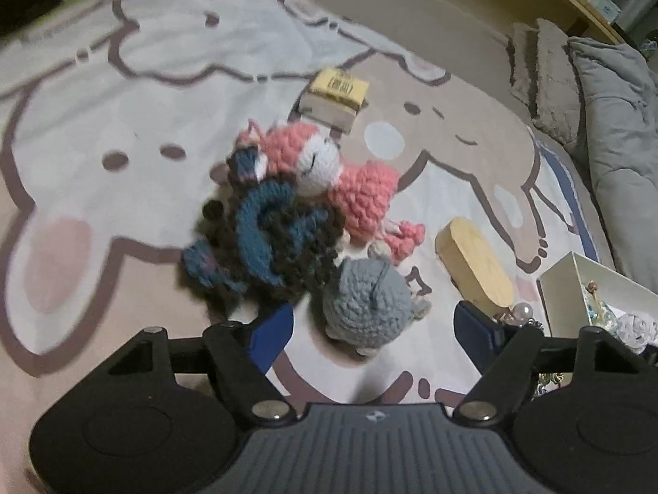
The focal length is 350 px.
> If you crop this photo a little at a time from the top edge, which of the grey crochet ball near (367, 305) or the pink crochet doll near (338, 178) gets cut off first? Answer in JSON.
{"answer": "the pink crochet doll"}
> If you rotated this photo by 180 degrees, would the grey crochet ball near (367, 305) be the lower of the two, compared with the pink crochet doll near (338, 178)? Answer in JSON.
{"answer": "no"}
